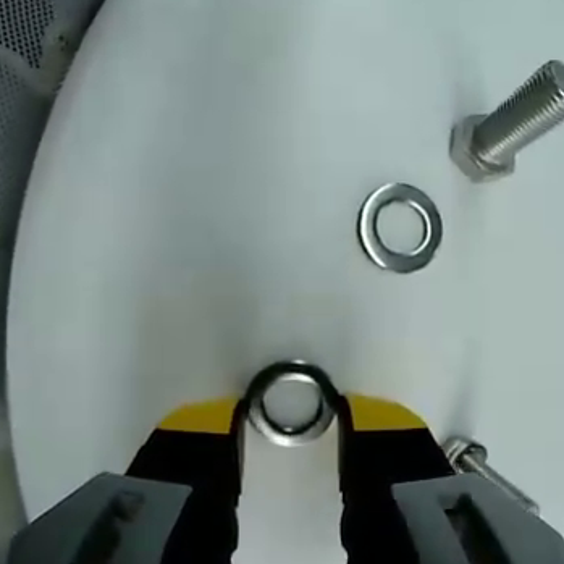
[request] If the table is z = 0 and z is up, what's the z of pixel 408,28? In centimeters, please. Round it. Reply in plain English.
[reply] It's 0 centimeters up.
